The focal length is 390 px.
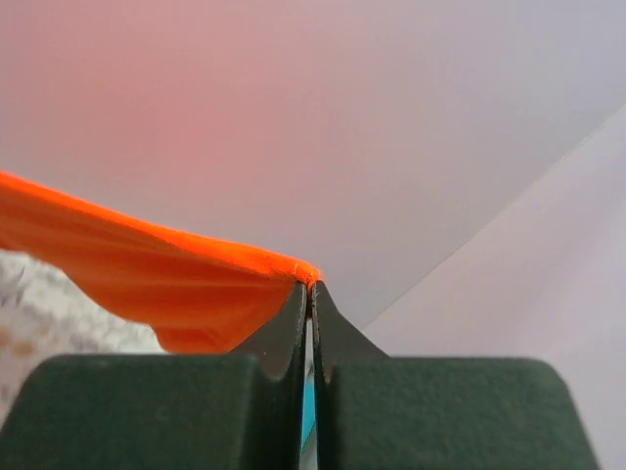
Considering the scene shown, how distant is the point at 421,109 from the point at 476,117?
0.240 feet

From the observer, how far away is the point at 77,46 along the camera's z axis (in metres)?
0.506

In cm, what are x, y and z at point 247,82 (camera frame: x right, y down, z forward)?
(-8.7, -20.7, 50.7)

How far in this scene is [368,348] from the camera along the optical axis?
8.3 cm

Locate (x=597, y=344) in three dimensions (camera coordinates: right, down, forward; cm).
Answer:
(26.7, 9.8, 35.7)

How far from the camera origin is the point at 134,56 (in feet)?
1.653

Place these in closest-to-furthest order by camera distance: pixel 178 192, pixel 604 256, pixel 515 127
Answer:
pixel 604 256 → pixel 515 127 → pixel 178 192

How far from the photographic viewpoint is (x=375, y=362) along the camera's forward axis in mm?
34

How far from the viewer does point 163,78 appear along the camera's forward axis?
51.7cm

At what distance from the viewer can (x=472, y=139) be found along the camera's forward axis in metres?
0.515

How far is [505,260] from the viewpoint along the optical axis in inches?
20.39

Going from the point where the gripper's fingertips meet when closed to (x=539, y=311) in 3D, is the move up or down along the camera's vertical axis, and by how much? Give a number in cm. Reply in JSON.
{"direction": "down", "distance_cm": 6.3}

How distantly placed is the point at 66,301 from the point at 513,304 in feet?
2.318

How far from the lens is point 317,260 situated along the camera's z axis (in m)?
0.671

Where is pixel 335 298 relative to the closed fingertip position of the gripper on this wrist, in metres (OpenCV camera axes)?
(0.043, 0.090, 0.567)

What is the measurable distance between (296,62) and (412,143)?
187 mm

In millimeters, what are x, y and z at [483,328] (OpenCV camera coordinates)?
(218, 114, 489)

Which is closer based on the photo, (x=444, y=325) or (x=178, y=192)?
(x=444, y=325)

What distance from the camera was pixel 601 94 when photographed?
0.464 meters

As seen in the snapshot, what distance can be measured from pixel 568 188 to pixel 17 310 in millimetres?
836

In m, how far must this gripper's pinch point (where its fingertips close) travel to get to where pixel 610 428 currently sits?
0.324

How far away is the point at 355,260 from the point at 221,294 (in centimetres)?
50.3

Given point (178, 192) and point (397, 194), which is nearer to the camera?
point (397, 194)

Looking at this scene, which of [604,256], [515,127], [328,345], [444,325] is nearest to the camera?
[328,345]

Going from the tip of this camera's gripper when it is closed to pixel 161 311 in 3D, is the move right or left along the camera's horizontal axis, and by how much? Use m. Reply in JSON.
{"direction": "left", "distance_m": 0.073}

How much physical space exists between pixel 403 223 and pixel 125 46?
1.517ft

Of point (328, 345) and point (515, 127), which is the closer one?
point (328, 345)
